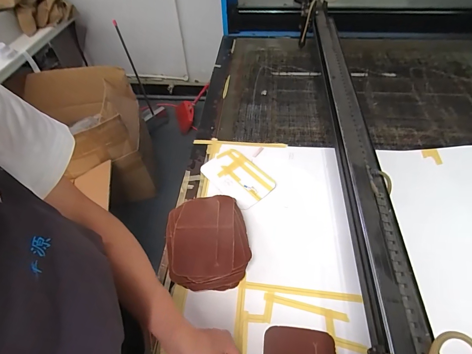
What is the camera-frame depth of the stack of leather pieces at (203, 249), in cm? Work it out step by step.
Opposite edges: (209, 196), (209, 290)
True span parallel to the image plane: about 21.5 cm
Span in pixels = 290 - 196 = 94 px
Focal length: about 280 px
Distance from the camera = focal length * true span / span in pixels = 280 * 21.5 / 94 = 64.0 cm
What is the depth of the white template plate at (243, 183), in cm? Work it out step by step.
Opposite edges: (212, 158), (262, 199)
True span parallel to the image plane: about 18.3 cm
Span in pixels = sqrt((262 - 212)^2 + (199 - 158)^2) = 65 px
Distance from the camera = focal length * true span / span in pixels = 280 * 18.3 / 65 = 78.8 cm
